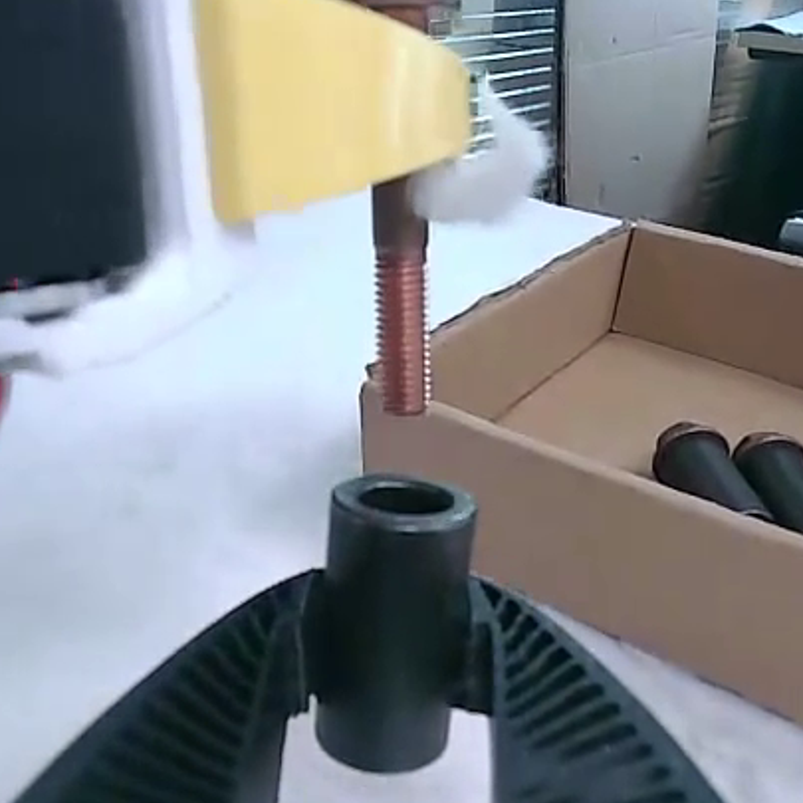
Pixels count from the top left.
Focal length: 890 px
What length does the black sleeve have? 4.1 centimeters
Is the black sleeve's width under 4 centimeters? Yes or no? Yes
Depth of the black sleeve from the viewer? 11.3 centimeters
